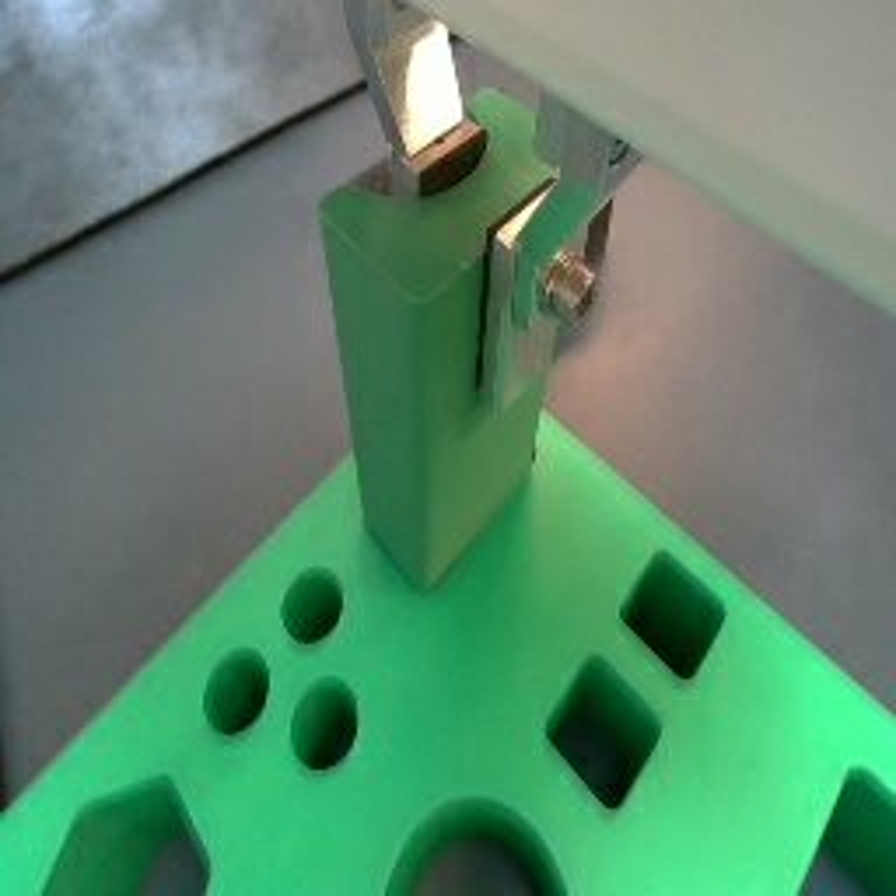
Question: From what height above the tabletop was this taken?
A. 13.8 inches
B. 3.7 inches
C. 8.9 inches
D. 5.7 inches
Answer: C

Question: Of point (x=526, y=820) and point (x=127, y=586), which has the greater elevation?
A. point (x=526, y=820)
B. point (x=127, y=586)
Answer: A

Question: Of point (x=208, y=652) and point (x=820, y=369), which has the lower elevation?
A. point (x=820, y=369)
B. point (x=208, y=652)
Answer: A

